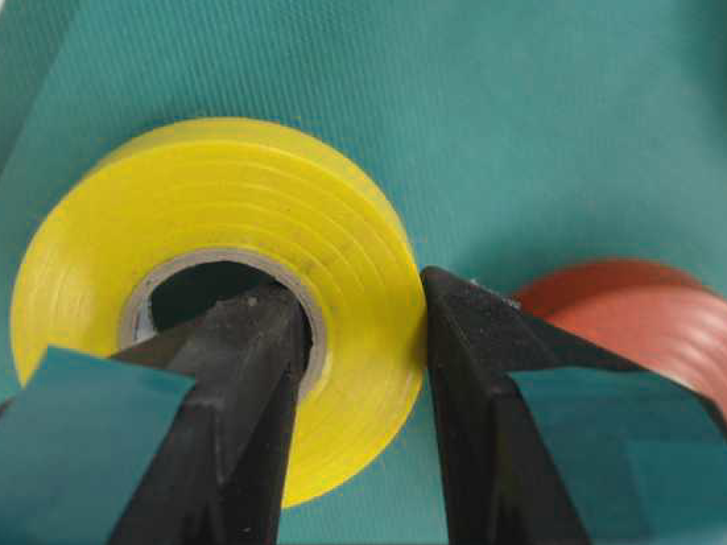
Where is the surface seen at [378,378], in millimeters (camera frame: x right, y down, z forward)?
(3, 19, 155)

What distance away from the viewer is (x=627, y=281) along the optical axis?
175 mm

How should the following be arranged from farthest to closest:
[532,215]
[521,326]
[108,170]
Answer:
[532,215] → [108,170] → [521,326]

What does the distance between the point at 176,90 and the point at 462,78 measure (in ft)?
0.187

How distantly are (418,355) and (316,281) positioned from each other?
2.4 centimetres

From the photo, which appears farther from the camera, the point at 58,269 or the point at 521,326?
the point at 58,269

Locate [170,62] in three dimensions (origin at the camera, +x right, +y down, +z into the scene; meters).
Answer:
(-0.037, -0.040, 0.160)

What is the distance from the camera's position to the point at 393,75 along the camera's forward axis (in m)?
0.167

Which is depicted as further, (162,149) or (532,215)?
(532,215)

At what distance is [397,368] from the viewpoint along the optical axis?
154 millimetres

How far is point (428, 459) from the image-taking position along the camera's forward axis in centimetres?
20.2

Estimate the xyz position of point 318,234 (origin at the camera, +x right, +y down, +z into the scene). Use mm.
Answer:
(-8, -6, 142)

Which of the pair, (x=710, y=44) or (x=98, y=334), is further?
(x=710, y=44)

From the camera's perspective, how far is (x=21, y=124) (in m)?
0.161

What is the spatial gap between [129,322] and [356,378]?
1.65 inches

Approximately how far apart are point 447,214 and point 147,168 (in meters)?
0.069

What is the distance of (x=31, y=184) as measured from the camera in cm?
16.5

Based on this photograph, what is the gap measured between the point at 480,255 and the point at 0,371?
0.106 meters

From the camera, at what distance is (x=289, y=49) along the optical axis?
0.162 m

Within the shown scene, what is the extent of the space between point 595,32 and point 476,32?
25mm

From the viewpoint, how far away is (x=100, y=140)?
0.164 m

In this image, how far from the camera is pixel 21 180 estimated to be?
16.5cm

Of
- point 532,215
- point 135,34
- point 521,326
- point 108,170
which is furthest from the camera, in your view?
point 532,215
